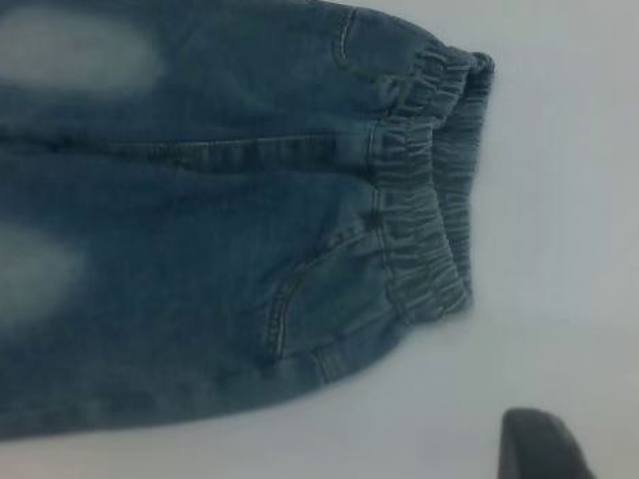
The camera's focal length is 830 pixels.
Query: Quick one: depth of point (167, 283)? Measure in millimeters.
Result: About 524 millimeters.
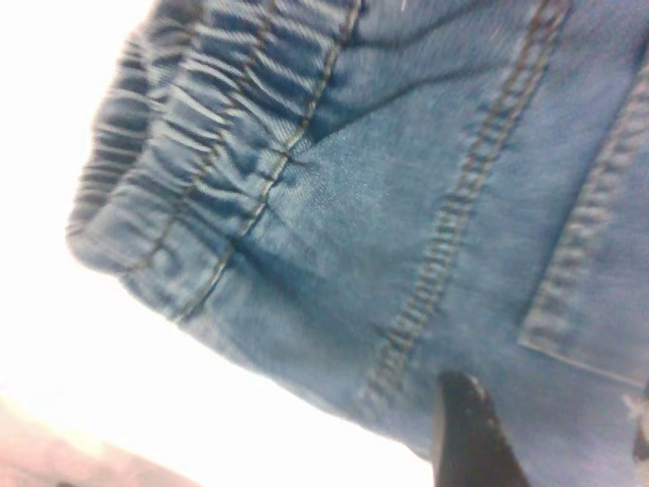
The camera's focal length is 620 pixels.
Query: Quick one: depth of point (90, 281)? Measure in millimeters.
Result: About 259 millimeters.
